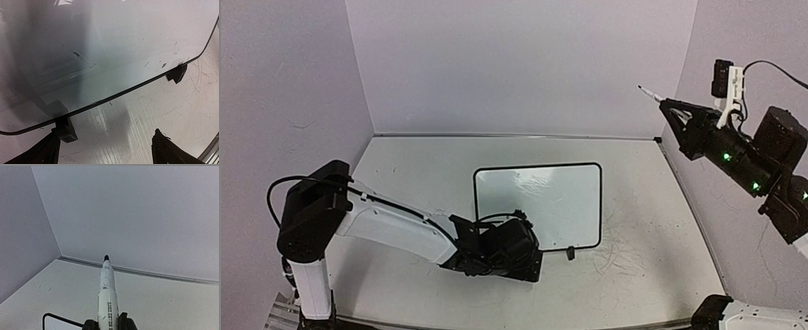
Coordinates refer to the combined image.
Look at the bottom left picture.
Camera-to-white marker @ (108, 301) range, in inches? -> Roughly 4 inches.
